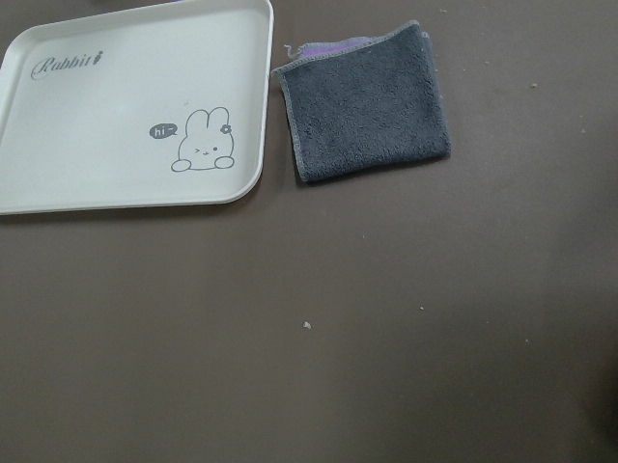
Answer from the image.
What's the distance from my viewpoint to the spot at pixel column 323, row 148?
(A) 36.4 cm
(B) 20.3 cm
A
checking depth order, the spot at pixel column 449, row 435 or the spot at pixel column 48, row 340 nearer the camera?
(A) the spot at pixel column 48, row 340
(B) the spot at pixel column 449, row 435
B
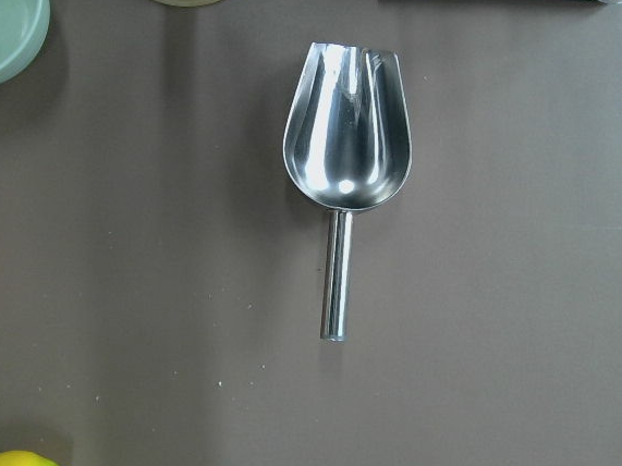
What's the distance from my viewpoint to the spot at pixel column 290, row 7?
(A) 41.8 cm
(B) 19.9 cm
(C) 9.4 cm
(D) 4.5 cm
A
